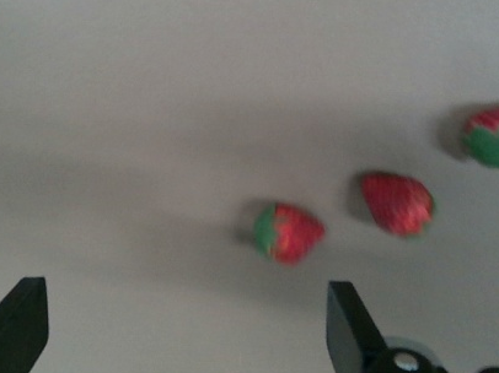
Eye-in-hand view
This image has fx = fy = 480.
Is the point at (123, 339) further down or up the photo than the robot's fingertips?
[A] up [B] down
B
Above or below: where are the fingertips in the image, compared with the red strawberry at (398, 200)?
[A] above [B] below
B
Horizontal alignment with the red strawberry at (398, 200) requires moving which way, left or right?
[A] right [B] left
A
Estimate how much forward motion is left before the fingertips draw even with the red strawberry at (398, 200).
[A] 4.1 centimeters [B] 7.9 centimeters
B
